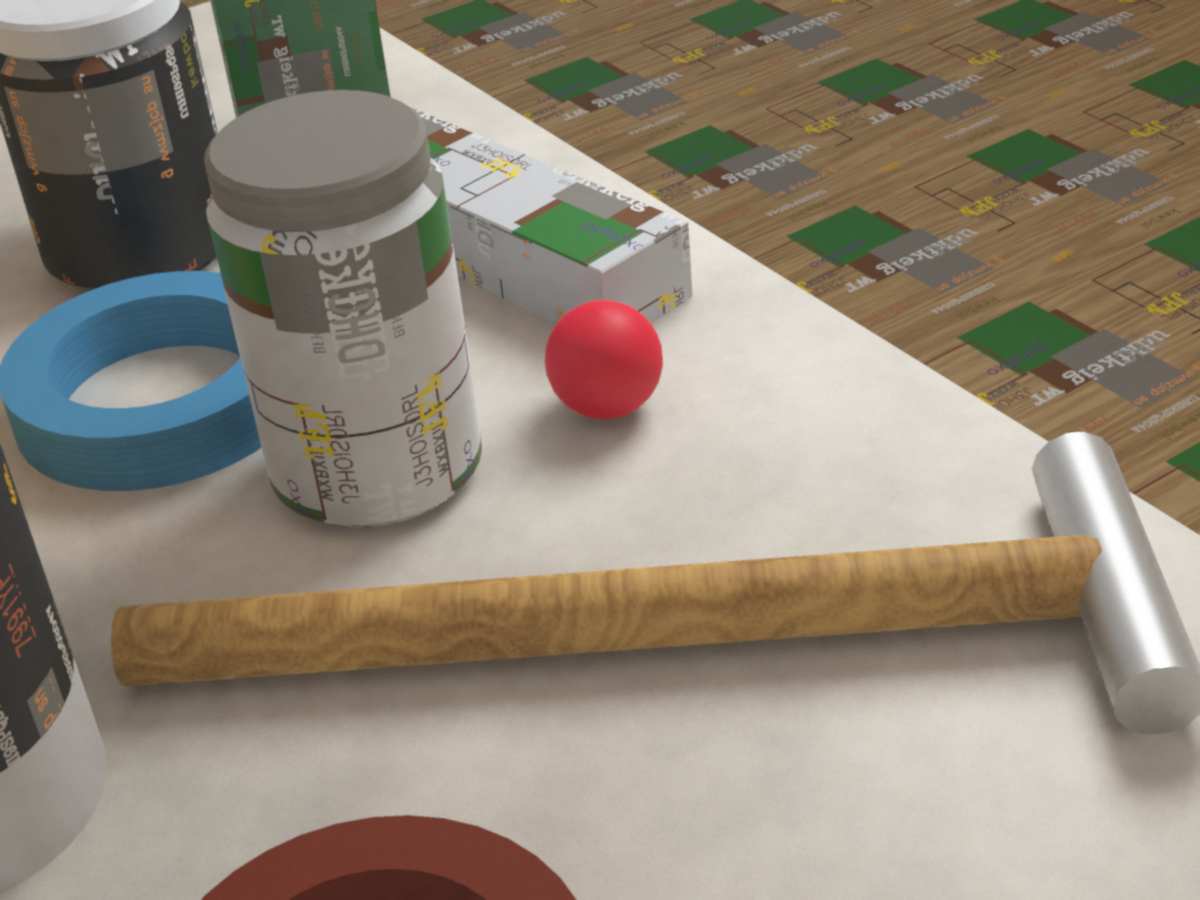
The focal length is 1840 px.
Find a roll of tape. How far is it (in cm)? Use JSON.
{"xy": [133, 434], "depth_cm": 64.3}
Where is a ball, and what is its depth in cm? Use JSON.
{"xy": [603, 359], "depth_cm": 64.1}
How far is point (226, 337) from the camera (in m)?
0.722
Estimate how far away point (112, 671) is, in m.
0.582
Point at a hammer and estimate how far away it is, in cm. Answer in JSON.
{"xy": [727, 605], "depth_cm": 55.3}
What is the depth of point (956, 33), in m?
2.437
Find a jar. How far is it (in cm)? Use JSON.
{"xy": [345, 305], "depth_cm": 57.0}
